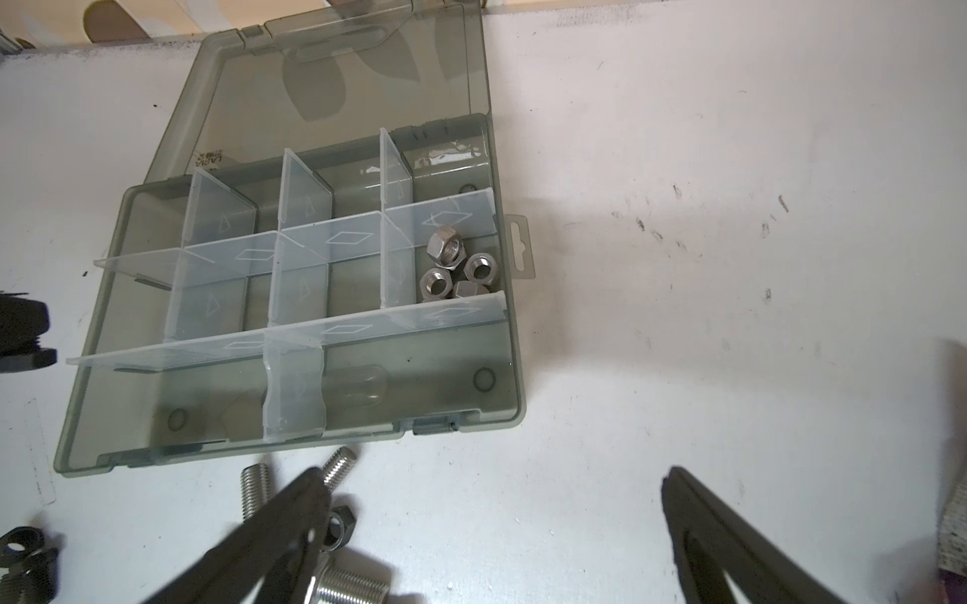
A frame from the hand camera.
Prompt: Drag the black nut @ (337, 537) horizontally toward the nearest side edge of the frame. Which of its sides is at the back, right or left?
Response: right

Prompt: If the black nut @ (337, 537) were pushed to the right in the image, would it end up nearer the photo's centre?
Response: yes

